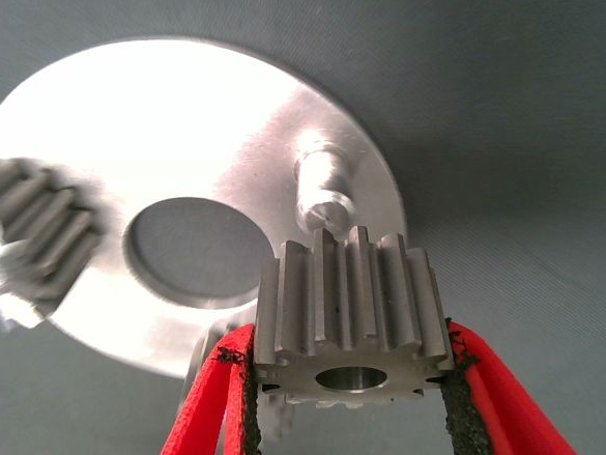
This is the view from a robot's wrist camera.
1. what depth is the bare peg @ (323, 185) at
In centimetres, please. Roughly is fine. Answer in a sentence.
The camera is separated from the bare peg @ (323, 185) by 10 cm.
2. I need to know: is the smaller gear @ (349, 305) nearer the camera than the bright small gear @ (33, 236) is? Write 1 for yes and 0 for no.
1
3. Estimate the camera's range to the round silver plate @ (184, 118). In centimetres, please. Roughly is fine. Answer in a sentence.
The estimated depth of the round silver plate @ (184, 118) from the camera is 11 cm.
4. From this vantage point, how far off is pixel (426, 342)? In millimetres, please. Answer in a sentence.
The range from the camera to pixel (426, 342) is 76 mm.
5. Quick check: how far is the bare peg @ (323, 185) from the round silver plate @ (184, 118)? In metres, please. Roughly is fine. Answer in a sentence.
The round silver plate @ (184, 118) lies at a distance from the bare peg @ (323, 185) of about 0.04 m.
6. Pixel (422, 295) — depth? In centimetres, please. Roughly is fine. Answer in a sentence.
Pixel (422, 295) sits 8 cm from the camera.
